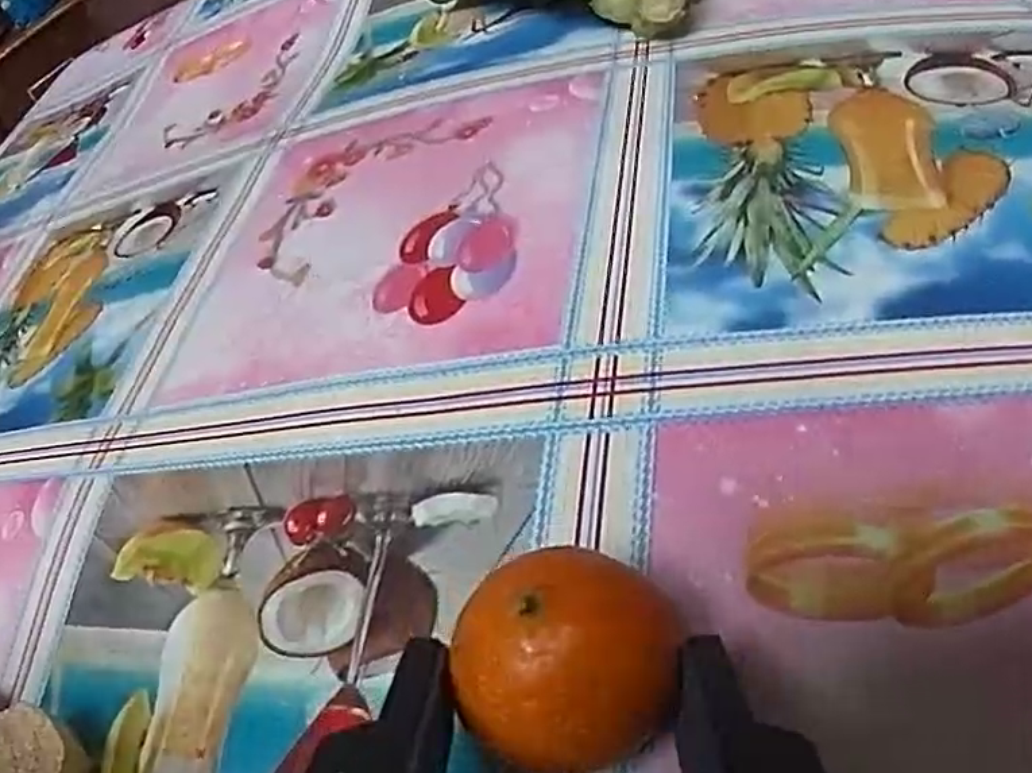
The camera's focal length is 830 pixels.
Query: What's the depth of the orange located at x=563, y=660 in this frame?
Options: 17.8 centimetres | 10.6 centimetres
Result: 10.6 centimetres
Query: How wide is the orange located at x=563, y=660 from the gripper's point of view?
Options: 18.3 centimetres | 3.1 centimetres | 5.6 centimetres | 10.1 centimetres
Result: 3.1 centimetres
